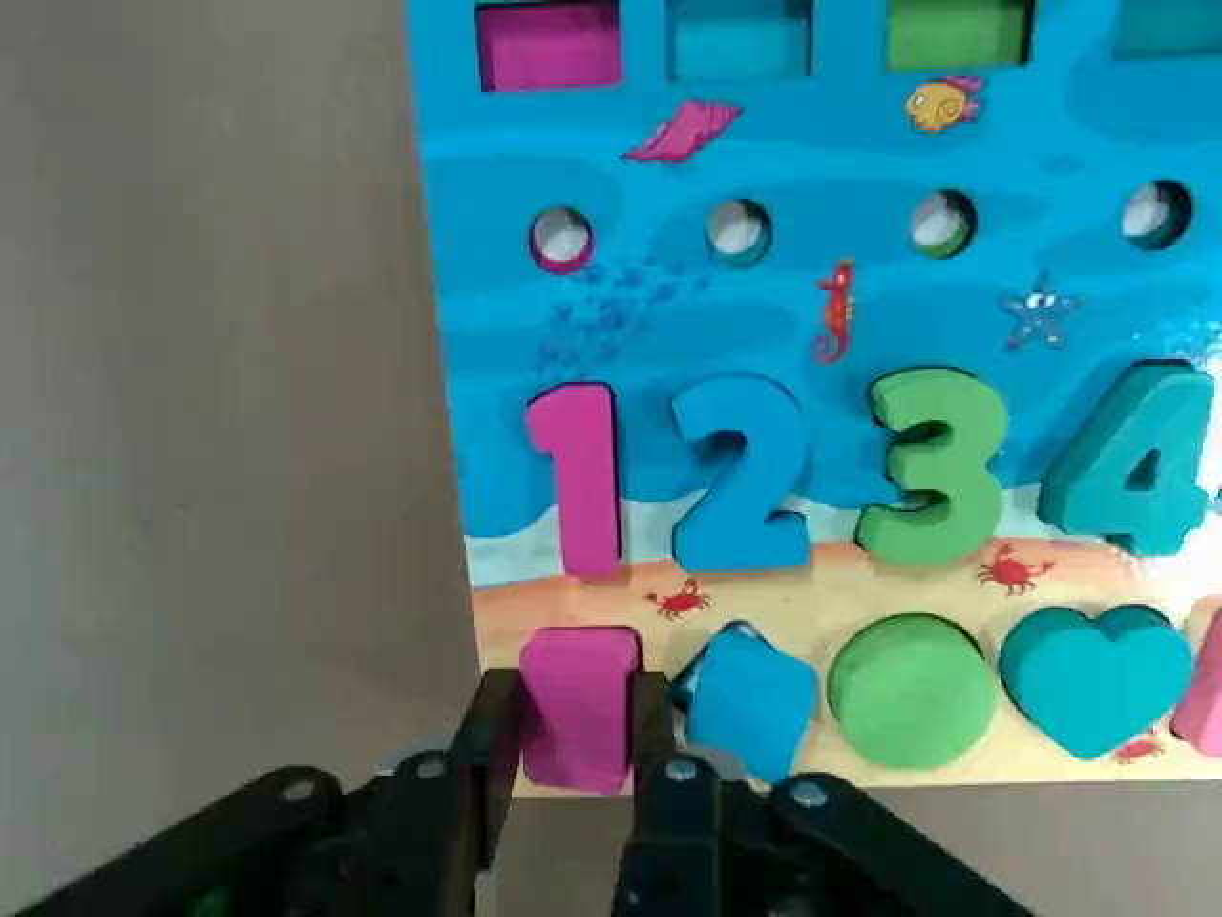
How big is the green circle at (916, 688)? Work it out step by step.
Physical size ≈ 3.3 cm
Edge pixels: (847, 735), (976, 649)
Size in the image = √((976 - 847)² + (735 - 649)²) = 155 px
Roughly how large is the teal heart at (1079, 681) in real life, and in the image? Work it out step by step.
Physical size ≈ 3.5 cm
Edge pixels: (1036, 725), (1151, 610)
Size in the image = √((1151 - 1036)² + (725 - 610)²) = 163 px
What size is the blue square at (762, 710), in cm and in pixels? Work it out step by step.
Physical size ≈ 2.6 cm
Edge pixels: (698, 682), (805, 729)
Size in the image = √((805 - 698)² + (729 - 682)²) = 117 px
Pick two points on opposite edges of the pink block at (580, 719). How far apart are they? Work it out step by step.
Physical size ≈ 3.5 cm
Edge pixels: (580, 629), (580, 789)
Size in the image = 789 - 629 = 160 px
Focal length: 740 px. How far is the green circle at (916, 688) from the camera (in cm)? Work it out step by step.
Distance from the camera = focal length · physical size / size in the image = 740 · 3.3 / 155 = 15.8 cm
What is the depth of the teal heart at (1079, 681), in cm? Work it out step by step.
Distance from the camera = focal length · physical size / size in the image = 740 · 3.5 / 163 = 15.9 cm
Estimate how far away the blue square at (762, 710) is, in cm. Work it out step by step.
Distance from the camera = focal length · physical size / size in the image = 740 · 2.6 / 117 = 16.4 cm
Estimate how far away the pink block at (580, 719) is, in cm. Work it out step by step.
Distance from the camera = focal length · physical size / size in the image = 740 · 3.5 / 160 = 16.2 cm
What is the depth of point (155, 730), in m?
0.18
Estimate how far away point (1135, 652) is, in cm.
15.7
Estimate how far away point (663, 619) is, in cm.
16.3
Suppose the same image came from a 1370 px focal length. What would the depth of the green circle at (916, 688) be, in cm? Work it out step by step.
Distance from the camera = focal length · physical size / size in the image = 1370 · 3.3 / 155 = 29.2 cm
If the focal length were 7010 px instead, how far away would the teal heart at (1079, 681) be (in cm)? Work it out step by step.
Distance from the camera = focal length · physical size / size in the image = 7010 · 3.5 / 163 = 150.5 cm
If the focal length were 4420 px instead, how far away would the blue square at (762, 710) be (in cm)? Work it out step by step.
Distance from the camera = focal length · physical size / size in the image = 4420 · 2.6 / 117 = 98.2 cm
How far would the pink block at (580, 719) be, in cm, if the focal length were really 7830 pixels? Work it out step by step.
Distance from the camera = focal length · physical size / size in the image = 7830 · 3.5 / 160 = 171.3 cm
